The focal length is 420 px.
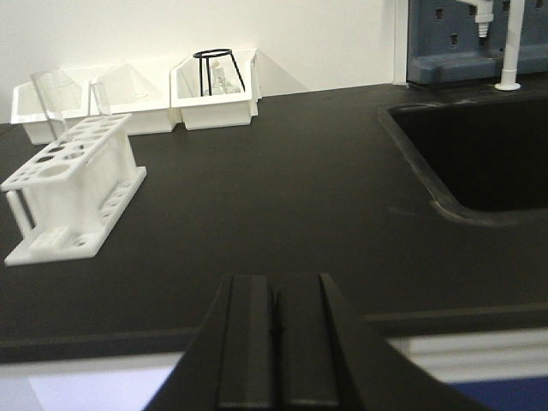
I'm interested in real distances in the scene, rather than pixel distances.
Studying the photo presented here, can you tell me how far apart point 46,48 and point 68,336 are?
2.788 feet

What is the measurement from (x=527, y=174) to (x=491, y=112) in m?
0.137

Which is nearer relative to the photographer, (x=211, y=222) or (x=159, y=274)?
(x=159, y=274)

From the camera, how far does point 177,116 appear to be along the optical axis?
33.81 inches

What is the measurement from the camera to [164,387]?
0.240 feet

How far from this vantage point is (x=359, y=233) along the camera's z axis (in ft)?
1.461

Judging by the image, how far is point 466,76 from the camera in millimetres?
882

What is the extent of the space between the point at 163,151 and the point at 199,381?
70.0cm

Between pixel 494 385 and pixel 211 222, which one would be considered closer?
pixel 494 385

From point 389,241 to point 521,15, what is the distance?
0.604 meters

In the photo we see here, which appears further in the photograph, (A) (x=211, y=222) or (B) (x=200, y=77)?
(B) (x=200, y=77)

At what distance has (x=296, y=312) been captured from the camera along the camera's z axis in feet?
0.331

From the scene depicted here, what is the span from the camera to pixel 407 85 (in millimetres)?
960

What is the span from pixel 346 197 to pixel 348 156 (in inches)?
5.18

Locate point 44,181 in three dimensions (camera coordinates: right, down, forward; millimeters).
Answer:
(-231, -11, 424)

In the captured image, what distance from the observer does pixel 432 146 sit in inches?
32.92

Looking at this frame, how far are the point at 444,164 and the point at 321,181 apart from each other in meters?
0.394

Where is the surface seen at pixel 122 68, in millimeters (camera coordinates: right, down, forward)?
(-344, -278, 955)

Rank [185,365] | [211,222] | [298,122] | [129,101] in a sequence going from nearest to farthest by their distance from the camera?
[185,365] → [211,222] → [298,122] → [129,101]

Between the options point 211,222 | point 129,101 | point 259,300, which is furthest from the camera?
point 129,101

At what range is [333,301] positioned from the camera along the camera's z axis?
0.341 ft

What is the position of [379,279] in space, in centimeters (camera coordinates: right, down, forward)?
(9.2, 7.7, 37.7)

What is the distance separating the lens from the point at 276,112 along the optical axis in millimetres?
886
